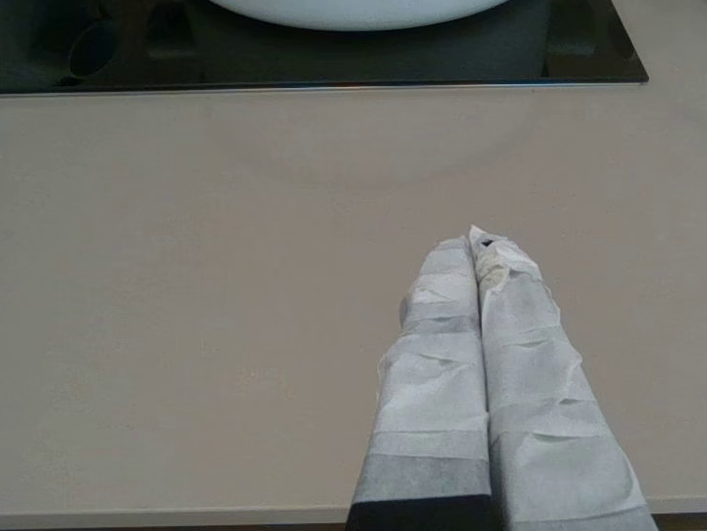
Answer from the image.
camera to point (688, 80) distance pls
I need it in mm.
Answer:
Roughly 349 millimetres
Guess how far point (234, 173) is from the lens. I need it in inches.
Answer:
Roughly 12.9 inches
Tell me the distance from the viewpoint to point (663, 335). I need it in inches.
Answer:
Roughly 9.5 inches
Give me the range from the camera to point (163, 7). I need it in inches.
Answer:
Roughly 17.7 inches
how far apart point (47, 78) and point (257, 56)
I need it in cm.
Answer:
Roughly 12.6 centimetres
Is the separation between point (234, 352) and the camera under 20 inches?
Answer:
Yes
